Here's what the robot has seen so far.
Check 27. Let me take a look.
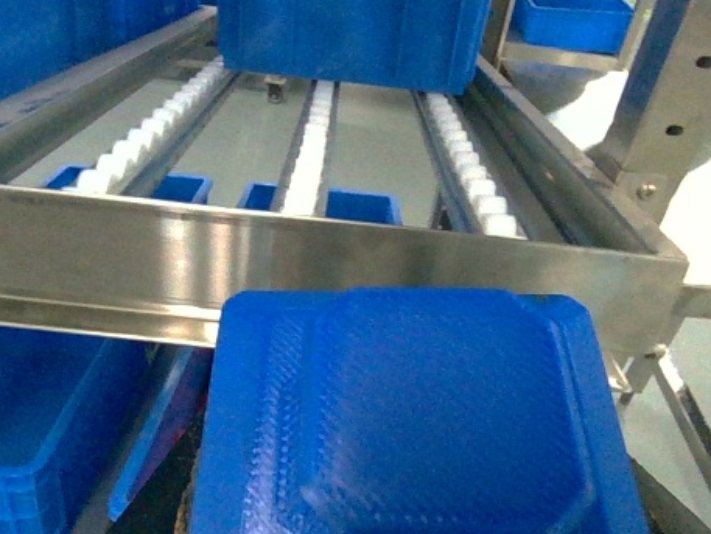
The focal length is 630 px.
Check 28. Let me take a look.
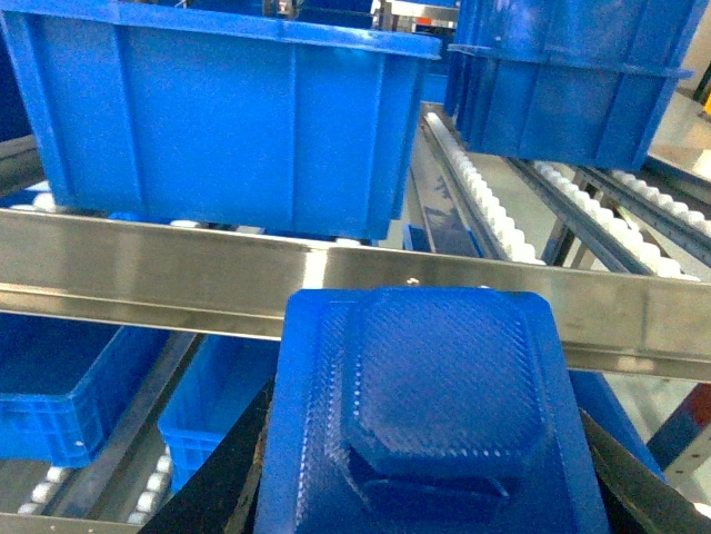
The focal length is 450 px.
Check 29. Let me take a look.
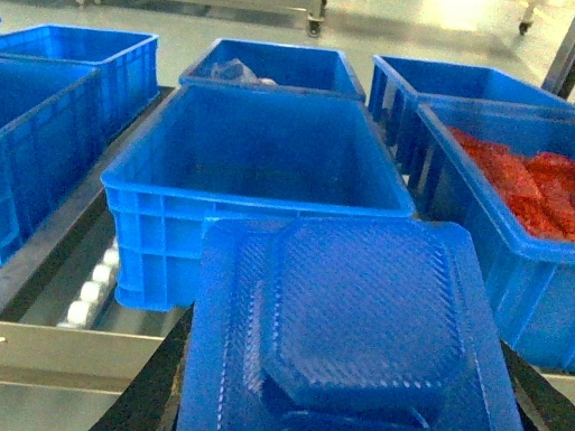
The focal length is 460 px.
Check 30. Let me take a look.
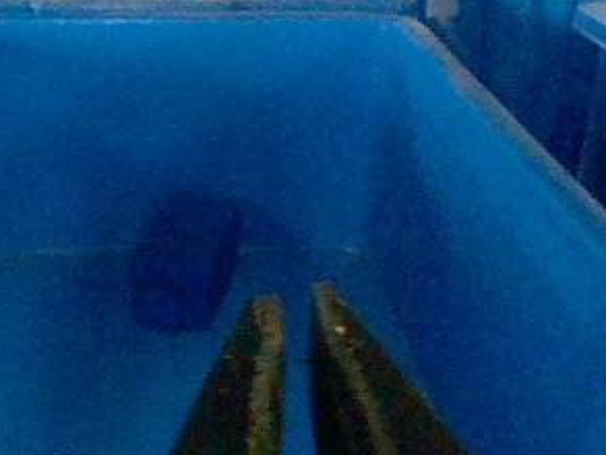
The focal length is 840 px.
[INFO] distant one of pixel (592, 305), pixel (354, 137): Pixel (354, 137).
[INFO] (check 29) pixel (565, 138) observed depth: 83.8 centimeters.
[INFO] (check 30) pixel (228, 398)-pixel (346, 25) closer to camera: Pixel (228, 398).
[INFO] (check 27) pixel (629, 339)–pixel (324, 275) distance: 19.4 centimeters.
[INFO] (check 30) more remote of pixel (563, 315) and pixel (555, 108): Pixel (555, 108).
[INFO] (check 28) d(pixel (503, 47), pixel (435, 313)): 77.8 centimeters.
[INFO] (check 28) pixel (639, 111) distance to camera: 74.3 centimeters.
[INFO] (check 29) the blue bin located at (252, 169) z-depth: 85.9 centimeters.
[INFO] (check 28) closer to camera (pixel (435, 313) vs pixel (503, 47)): Pixel (435, 313).
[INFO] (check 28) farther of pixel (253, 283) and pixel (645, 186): Pixel (645, 186).
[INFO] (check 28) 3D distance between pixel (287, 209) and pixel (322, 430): 34.0 centimeters.
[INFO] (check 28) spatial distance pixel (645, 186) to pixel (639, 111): 13.0 centimeters.
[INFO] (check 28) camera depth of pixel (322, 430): 6.5 centimeters.
